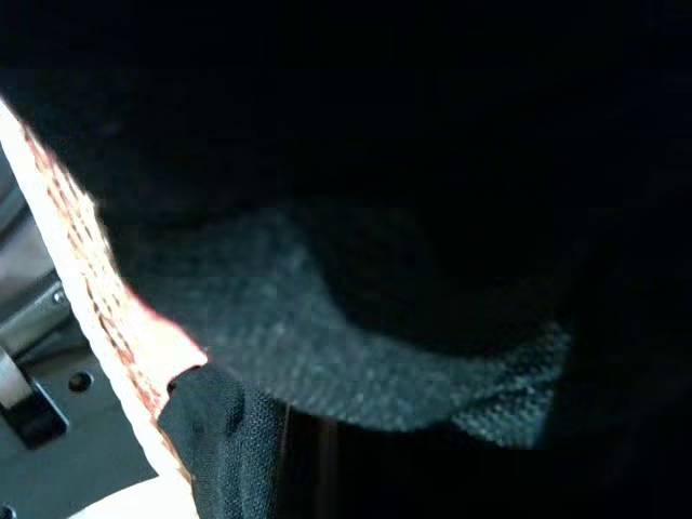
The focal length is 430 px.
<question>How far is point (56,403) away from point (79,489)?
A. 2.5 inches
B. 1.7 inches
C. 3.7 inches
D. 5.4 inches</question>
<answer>B</answer>
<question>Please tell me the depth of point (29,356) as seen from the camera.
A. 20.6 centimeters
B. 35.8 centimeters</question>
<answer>A</answer>
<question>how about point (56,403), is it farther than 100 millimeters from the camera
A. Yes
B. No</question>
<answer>A</answer>
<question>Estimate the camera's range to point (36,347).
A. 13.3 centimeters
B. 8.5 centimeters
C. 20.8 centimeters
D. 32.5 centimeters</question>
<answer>C</answer>
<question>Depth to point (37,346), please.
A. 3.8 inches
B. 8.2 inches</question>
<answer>B</answer>
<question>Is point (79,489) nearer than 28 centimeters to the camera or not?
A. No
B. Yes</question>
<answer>B</answer>
